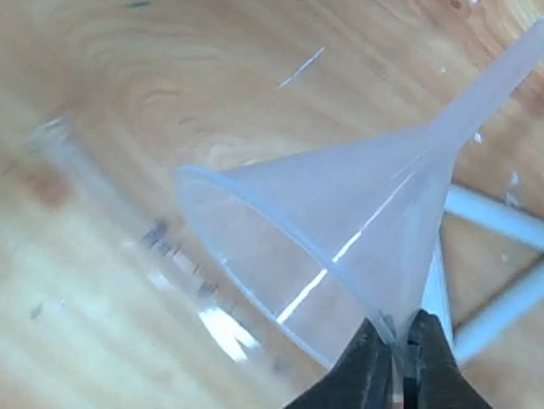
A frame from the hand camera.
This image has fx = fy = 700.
Question: Tell me how far into the scene the spot at column 61, row 221 sits, measured from the camera. Report lengths in centimetres. Return JSON.
Answer: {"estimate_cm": 28.6}

Question: Check whether the distance from the camera to the spot at column 185, row 349 exceeds 70 cm. Return JSON.
Answer: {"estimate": false}

Question: What's the distance from my viewpoint to the spot at column 237, row 332 in centimetres? Return JSON.
Answer: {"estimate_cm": 27.7}

Question: Could you estimate how far the spot at column 415, row 41 is from the camera in centimetres? Return JSON.
Answer: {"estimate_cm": 26.2}

Question: What's the distance to the spot at column 178, row 5 from the camera position in centimetres? Return JSON.
Answer: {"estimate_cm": 27.6}

